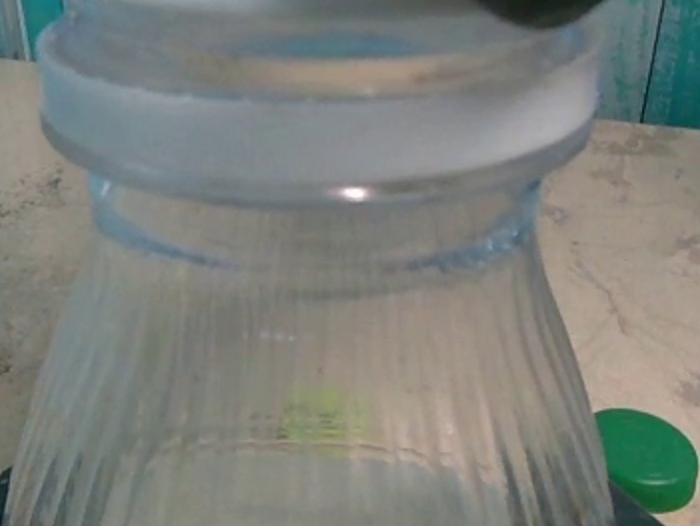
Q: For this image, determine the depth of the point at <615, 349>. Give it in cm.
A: 34.7 cm
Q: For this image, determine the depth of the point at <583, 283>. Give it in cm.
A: 39.3 cm
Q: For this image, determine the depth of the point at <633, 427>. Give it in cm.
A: 28.7 cm
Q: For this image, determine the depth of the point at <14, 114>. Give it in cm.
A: 59.9 cm
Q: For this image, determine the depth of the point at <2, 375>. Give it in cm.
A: 31.6 cm
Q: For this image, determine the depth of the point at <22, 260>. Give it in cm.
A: 39.9 cm
